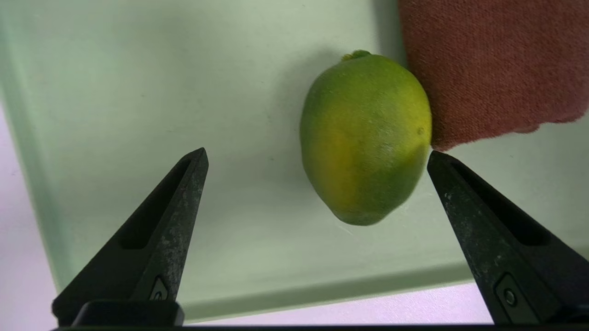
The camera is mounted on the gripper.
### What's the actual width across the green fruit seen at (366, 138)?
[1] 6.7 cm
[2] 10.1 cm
[1] 6.7 cm

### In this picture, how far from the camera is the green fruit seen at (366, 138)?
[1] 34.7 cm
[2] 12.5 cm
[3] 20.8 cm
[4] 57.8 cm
[2] 12.5 cm

